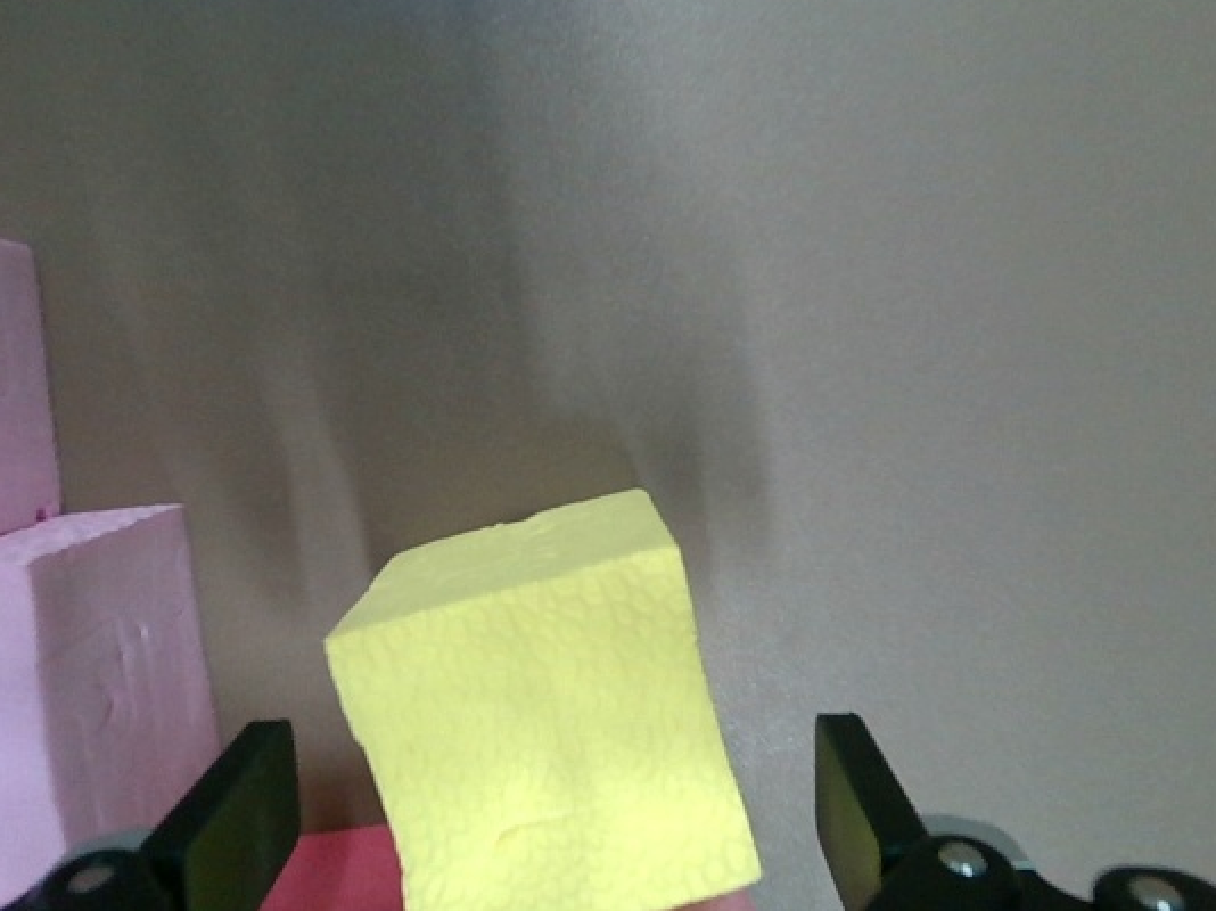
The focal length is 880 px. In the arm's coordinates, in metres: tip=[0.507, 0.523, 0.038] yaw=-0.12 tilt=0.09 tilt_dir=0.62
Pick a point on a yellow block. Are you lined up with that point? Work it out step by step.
Yellow block: pixel (543, 745)
Where the gripper would land: (557, 727)
Error right in the image ~ -0.003 m
Error up in the image ~ 0.008 m (measured parallel to the ground, though from here the point appears below the landing spot)
Image right, in the arm's axes = (cos(yaw), sin(yaw)) = (cos(-0.12), sin(-0.12)) = (0.993, -0.120)
Image up, in the arm's axes = (-sin(yaw), cos(yaw)) = (0.120, 0.993)
Move = error right * image right + error up * image up = -0.003 * (0.993, -0.120) + 0.008 * (0.120, 0.993) = (-0.002, 0.008) m
Goal = tip + move = (0.507, 0.523) + (-0.002, 0.008) = (0.505, 0.531) m
Length of the move = sqrt((-0.002)**2 + 0.008**2) = 0.008 m
Lined up (within 0.02 m)? 0.008 < 0.02, so yes
